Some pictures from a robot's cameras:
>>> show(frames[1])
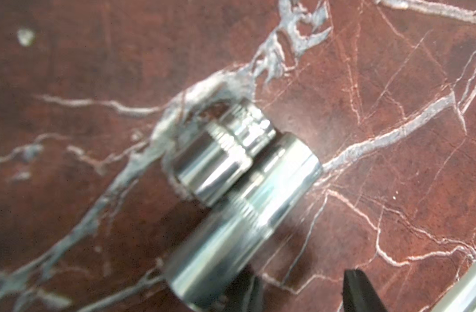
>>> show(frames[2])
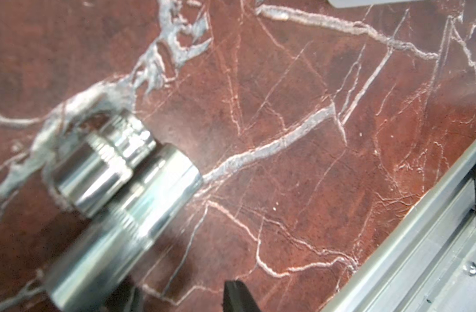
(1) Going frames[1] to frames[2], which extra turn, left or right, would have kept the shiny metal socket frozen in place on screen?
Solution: Left.
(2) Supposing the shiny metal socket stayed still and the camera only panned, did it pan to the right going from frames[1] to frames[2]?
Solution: Yes.
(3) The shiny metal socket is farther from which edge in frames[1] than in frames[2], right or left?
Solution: Left.
